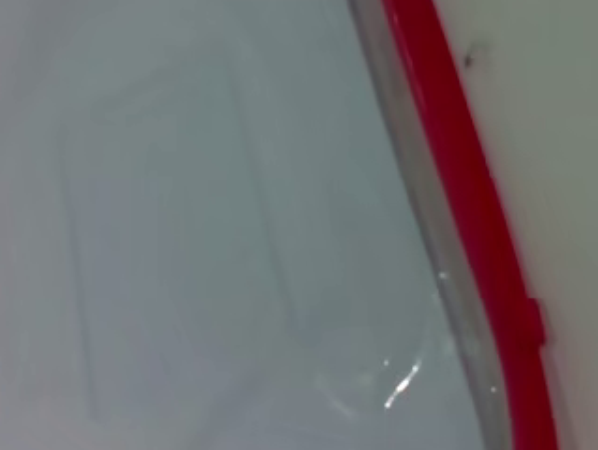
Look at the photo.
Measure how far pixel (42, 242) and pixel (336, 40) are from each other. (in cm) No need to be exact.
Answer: The distance of pixel (42, 242) from pixel (336, 40) is about 10 centimetres.
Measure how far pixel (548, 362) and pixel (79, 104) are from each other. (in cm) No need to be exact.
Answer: The distance of pixel (548, 362) from pixel (79, 104) is about 16 centimetres.
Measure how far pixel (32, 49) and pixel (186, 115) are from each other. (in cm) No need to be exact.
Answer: The distance of pixel (32, 49) from pixel (186, 115) is about 7 centimetres.
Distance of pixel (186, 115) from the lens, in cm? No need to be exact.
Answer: Pixel (186, 115) appears at a camera distance of 31 centimetres.
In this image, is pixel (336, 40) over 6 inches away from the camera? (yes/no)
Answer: Yes.
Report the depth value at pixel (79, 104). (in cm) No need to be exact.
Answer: Pixel (79, 104) lies at roughly 33 centimetres from the camera.
